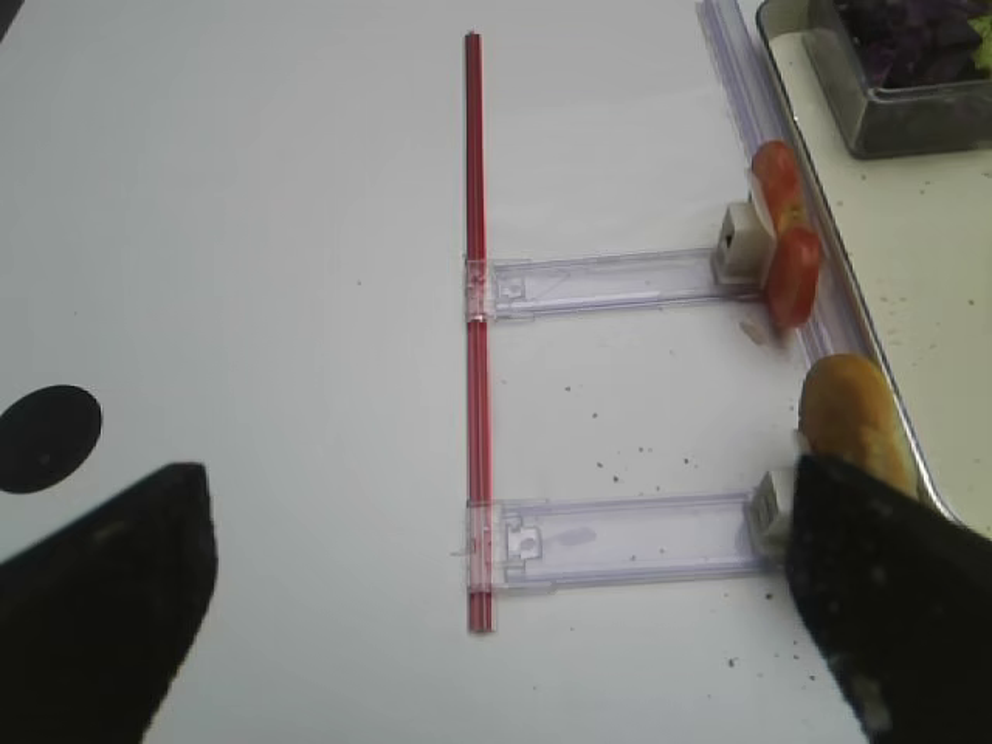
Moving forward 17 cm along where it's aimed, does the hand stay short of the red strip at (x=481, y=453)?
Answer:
yes
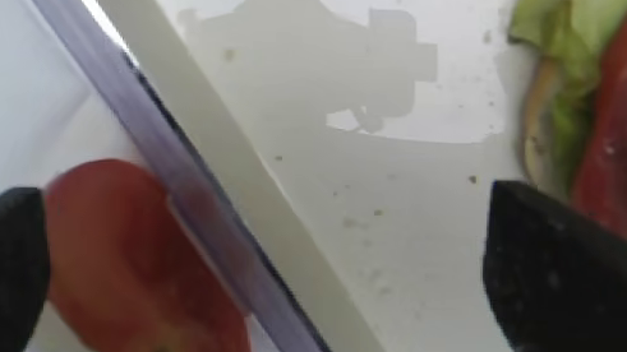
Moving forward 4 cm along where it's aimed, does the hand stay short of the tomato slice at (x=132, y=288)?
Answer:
no
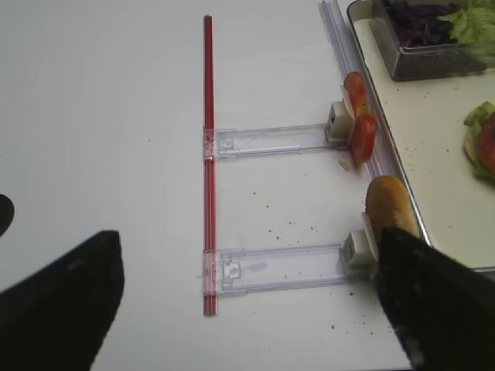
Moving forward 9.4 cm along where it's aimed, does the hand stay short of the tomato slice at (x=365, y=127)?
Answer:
yes
